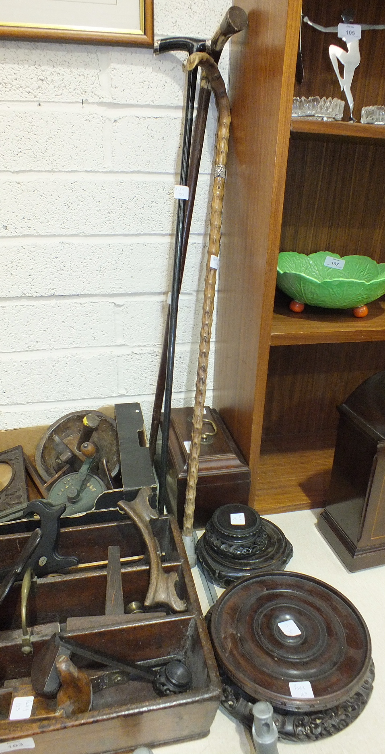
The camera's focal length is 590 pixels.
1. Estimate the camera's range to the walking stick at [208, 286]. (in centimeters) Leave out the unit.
106.3
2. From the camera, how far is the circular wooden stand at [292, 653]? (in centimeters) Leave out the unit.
86.2
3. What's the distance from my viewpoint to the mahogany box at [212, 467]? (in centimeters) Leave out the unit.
111.6
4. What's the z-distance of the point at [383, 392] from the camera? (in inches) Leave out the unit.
41.8
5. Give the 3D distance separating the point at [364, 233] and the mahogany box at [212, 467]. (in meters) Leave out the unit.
0.611
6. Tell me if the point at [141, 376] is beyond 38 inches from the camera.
yep
